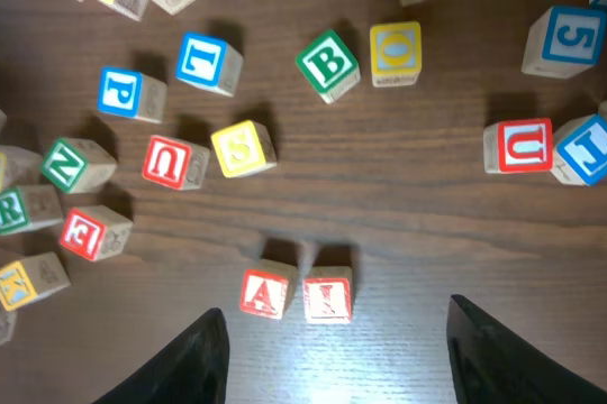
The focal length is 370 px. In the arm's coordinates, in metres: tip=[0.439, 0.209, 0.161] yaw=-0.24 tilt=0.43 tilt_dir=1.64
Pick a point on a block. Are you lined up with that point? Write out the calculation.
Block: pixel (567, 35)
Spot straight below the gripper: (361, 245)
Offset right in the image ≈ 0.117 m
Offset up in the image ≈ 0.127 m
Image right, in the arm's axes = (cos(yaw), sin(yaw)) = (cos(-0.24), sin(-0.24)) = (0.971, -0.238)
Image up, in the arm's axes = (-sin(yaw), cos(yaw)) = (0.238, 0.971)
Move = offset right × image right + offset up × image up = 0.117 × (0.971, -0.238) + 0.127 × (0.238, 0.971) = (0.144, 0.095) m
Goal = tip + move = (0.439, 0.209) + (0.144, 0.095) = (0.583, 0.304) m
Distance to move = √(0.144² + 0.095²) = 0.173 m
Lined up (within 0.02 m)? 0.173 ≥ 0.02, so no
